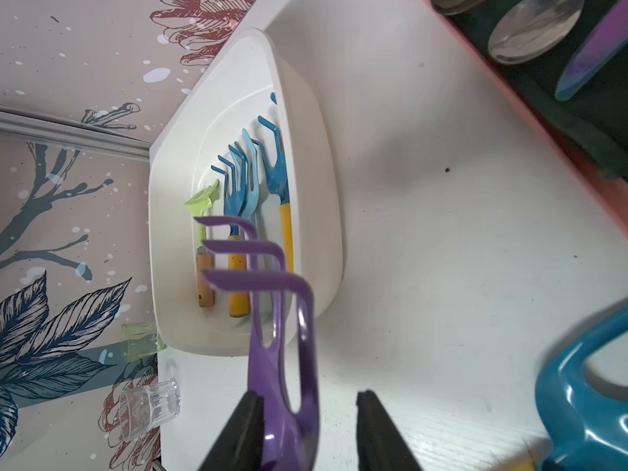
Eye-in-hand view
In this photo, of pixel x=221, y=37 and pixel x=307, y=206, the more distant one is pixel x=221, y=37.
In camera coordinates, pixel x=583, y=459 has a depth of 6.2 in.
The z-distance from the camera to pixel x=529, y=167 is 7.3 in.
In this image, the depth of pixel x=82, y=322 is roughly 25.2 in.
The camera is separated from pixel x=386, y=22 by 10.1 in.
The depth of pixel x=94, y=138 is 27.1 in.
